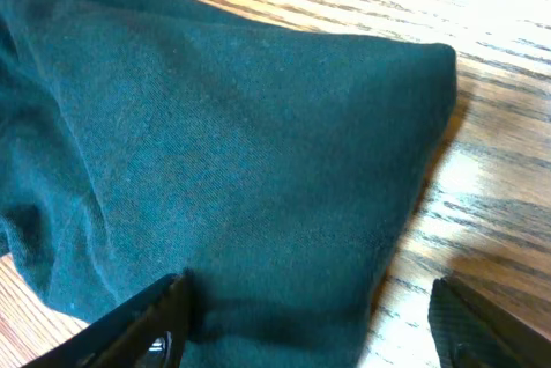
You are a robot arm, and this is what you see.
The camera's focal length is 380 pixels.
What's the left-right, up-down, front-back correction to get the jaws on the fabric at pixel (177, 137)?
A) 0.039 metres to the right / 0.030 metres down / 0.032 metres forward B) 0.039 metres to the left / 0.030 metres down / 0.032 metres forward C) 0.039 metres to the left / 0.030 metres up / 0.032 metres forward D) 0.039 metres to the right / 0.030 metres up / 0.032 metres forward
C)
